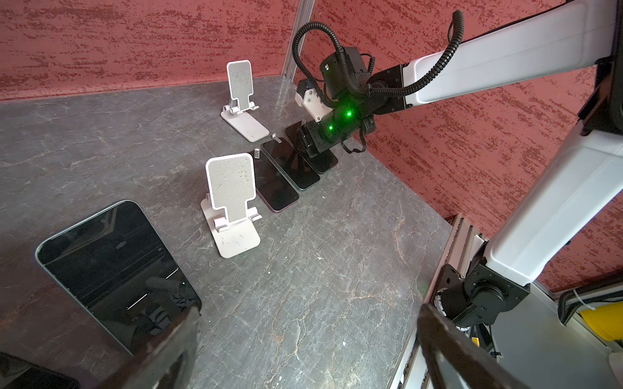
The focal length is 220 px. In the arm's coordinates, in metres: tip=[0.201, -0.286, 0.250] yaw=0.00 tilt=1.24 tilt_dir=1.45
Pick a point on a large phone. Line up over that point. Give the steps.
Large phone: at (109, 260)
Where the gripper would land: (240, 376)
Error right in the image ~ -0.138 m
Error up in the image ~ 0.060 m
Image right, in the arm's axes = (cos(yaw), sin(yaw)) = (cos(0.00), sin(0.00)) = (1.000, 0.000)
Image up, in the arm's axes = (-sin(yaw), cos(yaw)) = (0.000, 1.000)
Move = error right * image right + error up * image up = -0.138 * (1.000, 0.000) + 0.060 * (0.000, 1.000) = (-0.138, 0.060) m
New position = tip + move = (0.201, -0.286) + (-0.138, 0.060) = (0.063, -0.226) m
Distance to move = sqrt((-0.138)**2 + 0.060**2) = 0.150 m
Already lined up (within 0.02 m)? 0.150 >= 0.02, so no
